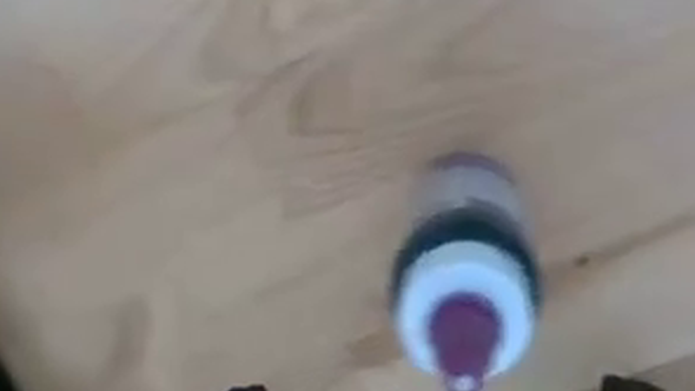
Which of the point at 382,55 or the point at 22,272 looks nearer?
the point at 382,55

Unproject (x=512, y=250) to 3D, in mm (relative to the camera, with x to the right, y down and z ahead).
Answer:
(39, 13, 179)

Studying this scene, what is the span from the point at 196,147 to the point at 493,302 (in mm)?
136

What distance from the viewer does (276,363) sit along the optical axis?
283 millimetres

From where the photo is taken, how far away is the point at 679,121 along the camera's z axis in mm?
246

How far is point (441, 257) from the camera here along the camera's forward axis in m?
0.173

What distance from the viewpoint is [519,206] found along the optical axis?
0.256 m

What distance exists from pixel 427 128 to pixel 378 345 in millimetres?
81

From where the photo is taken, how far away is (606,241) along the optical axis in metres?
0.258

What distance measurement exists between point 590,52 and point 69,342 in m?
0.215

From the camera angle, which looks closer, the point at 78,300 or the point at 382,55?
the point at 382,55

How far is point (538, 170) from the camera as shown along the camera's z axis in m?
0.255

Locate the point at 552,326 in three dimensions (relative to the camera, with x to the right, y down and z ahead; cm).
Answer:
(7.3, 4.7, 26.7)

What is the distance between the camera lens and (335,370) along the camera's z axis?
11.07 inches

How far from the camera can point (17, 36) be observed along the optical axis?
0.265m

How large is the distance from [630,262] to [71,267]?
0.201 metres

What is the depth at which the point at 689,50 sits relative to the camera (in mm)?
241

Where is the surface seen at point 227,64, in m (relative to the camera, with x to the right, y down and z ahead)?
(-0.040, -0.043, 0.259)

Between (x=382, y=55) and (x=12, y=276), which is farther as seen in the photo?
(x=12, y=276)

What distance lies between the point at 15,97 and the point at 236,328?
4.42 inches

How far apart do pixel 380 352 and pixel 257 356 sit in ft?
0.152
